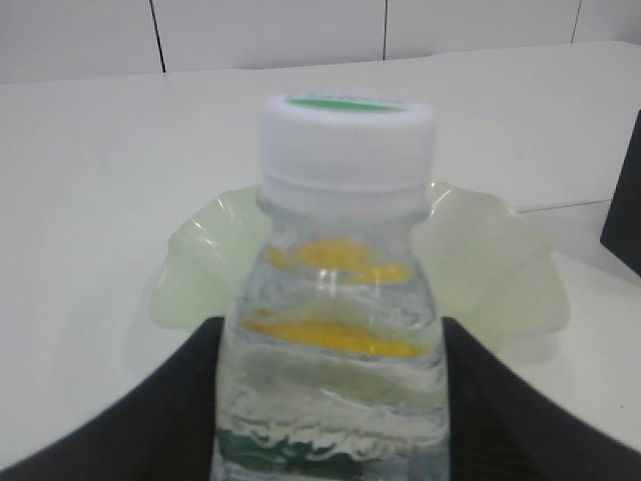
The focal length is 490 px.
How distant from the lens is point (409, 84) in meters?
0.77

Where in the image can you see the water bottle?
[341,302]

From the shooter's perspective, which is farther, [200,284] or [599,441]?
[200,284]

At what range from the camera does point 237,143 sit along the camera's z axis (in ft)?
1.87

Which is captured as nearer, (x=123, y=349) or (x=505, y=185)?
(x=123, y=349)

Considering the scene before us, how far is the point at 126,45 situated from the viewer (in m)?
0.83

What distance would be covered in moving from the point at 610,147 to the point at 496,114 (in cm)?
14.7

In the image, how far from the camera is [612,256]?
0.36 metres

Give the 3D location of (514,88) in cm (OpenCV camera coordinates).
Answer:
(28.4, -19.9, 72.9)

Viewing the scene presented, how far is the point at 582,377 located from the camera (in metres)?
0.26

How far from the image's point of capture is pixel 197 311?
25.7 centimetres

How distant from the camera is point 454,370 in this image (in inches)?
3.88

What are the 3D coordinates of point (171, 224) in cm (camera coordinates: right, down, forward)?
(-12.6, 0.1, 41.5)

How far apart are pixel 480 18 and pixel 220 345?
98.6cm

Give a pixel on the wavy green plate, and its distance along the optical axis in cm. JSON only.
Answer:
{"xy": [481, 261], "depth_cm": 30.9}

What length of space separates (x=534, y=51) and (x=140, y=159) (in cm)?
75.8

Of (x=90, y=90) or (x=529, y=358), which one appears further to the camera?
(x=90, y=90)

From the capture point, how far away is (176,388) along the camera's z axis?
0.09 meters
